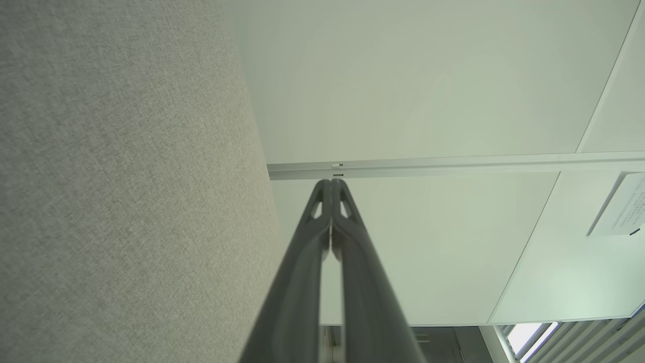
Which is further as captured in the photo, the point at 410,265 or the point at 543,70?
the point at 410,265

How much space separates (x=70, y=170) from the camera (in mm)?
127

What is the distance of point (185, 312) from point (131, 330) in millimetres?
54

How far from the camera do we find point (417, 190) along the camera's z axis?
837 millimetres

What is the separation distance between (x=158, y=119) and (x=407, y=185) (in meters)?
0.768

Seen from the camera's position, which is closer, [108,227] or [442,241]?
[108,227]

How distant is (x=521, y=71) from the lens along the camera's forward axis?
0.603m

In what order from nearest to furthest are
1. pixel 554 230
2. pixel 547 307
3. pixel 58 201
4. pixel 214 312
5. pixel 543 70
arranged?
1. pixel 58 201
2. pixel 214 312
3. pixel 543 70
4. pixel 554 230
5. pixel 547 307

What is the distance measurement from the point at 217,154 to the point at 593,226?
4.133 ft

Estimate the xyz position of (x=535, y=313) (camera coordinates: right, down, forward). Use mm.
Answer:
(1005, 665, 1096)

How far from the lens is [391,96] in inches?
26.49

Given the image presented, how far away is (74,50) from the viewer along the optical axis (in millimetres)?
128

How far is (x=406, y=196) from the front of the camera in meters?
0.853

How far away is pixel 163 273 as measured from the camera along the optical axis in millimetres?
188

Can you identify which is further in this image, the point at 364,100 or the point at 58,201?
the point at 364,100

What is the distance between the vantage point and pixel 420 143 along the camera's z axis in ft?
2.420

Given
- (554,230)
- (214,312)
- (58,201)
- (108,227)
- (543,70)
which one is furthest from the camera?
(554,230)

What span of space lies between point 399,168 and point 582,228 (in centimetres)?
72.7

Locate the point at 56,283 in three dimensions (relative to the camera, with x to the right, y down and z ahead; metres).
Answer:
(-0.138, 0.058, 0.118)

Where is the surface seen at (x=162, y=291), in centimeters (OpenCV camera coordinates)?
(-12.4, 9.3, 18.6)

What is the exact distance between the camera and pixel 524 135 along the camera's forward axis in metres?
0.692

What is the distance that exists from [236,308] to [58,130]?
0.259 metres

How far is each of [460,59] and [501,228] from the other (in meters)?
0.636
